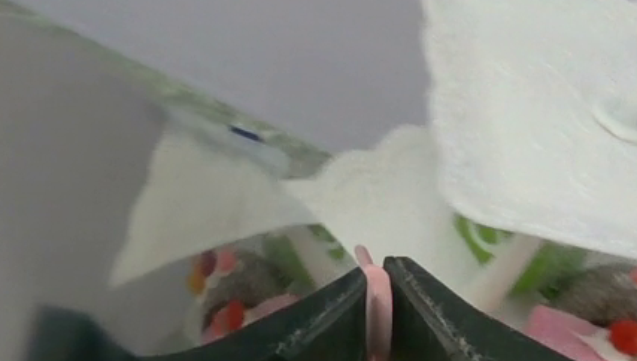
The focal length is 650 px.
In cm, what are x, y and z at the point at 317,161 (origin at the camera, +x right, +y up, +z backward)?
(-0.2, 1.6, -56.3)

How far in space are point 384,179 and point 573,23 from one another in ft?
0.422

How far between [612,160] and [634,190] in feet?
0.044

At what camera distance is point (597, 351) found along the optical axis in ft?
0.856

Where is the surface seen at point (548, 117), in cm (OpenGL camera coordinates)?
(7.0, 1.9, -20.3)

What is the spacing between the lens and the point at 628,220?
0.171 metres

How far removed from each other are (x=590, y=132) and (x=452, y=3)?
6.6cm

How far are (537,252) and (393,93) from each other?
0.824 feet

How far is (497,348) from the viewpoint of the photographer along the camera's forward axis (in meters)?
0.085

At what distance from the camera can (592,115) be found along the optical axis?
0.211m

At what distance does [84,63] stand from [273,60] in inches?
7.02

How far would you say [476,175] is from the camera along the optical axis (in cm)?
17.2

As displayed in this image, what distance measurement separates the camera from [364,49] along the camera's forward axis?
1.657ft

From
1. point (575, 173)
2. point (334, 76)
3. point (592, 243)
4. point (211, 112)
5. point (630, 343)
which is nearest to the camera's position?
point (592, 243)

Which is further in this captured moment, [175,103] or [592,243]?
[175,103]

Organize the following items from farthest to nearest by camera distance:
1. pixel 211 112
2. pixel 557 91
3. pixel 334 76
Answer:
1. pixel 211 112
2. pixel 334 76
3. pixel 557 91

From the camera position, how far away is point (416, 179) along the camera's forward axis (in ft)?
1.145

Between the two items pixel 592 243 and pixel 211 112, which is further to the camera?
pixel 211 112

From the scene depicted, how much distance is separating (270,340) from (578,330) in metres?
0.216

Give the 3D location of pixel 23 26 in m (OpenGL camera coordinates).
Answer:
(-0.278, 0.145, -0.596)

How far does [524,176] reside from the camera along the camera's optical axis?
17.6 centimetres

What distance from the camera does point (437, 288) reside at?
0.116 meters
